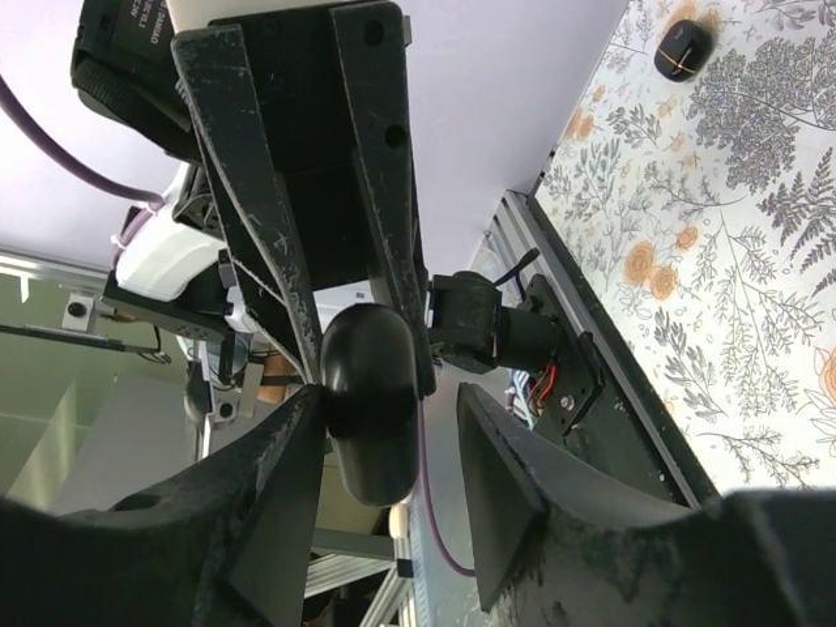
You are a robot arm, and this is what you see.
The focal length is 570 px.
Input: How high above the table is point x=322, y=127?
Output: 30.0 cm
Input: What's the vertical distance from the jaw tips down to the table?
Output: 26.9 cm
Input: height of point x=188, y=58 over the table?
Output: 34.3 cm
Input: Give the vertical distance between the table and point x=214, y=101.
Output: 33.4 cm
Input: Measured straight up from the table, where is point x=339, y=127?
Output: 29.4 cm
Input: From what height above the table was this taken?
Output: 30.7 cm
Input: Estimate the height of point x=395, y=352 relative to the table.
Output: 27.4 cm
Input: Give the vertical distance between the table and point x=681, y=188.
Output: 0.0 cm
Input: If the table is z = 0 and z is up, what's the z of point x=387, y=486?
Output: 26.6 cm
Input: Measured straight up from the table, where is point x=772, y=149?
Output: 0.0 cm
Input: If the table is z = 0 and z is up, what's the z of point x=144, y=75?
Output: 37.6 cm
